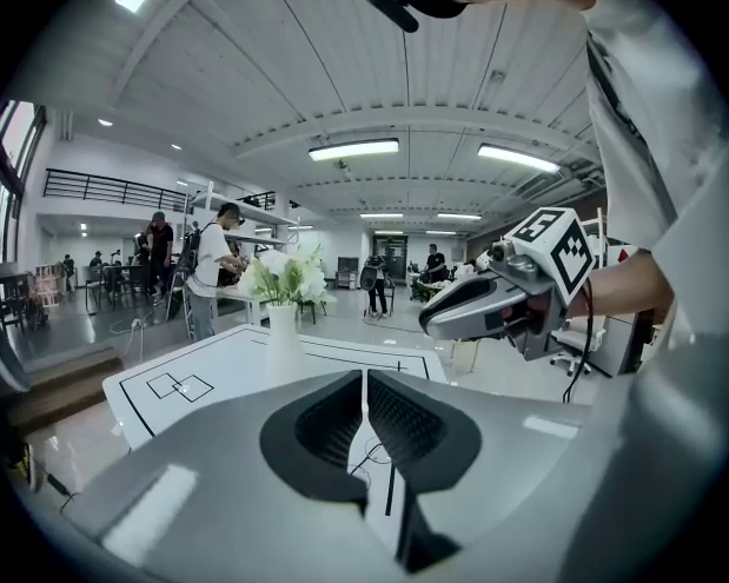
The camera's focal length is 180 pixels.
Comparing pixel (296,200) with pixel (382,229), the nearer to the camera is pixel (296,200).
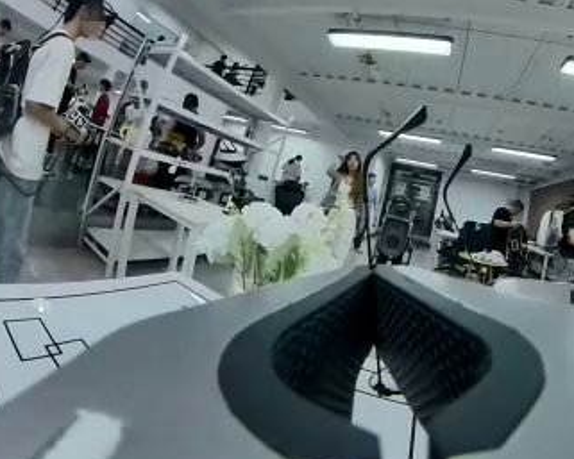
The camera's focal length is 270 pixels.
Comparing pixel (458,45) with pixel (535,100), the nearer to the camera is pixel (458,45).
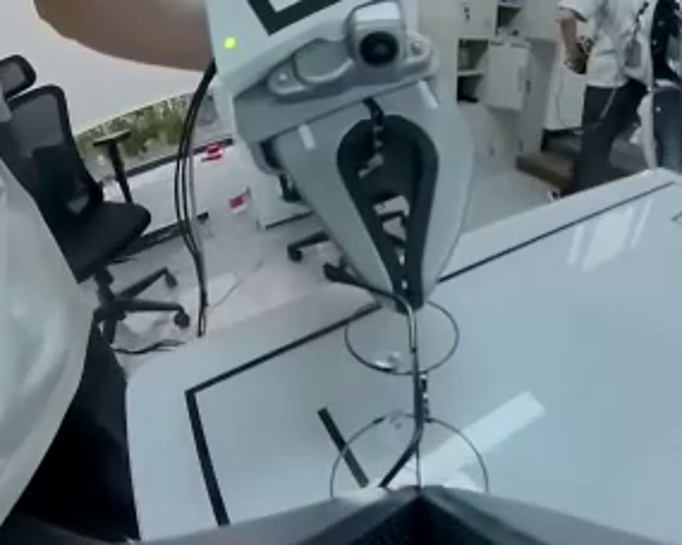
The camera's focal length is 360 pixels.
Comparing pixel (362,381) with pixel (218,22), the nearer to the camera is pixel (218,22).
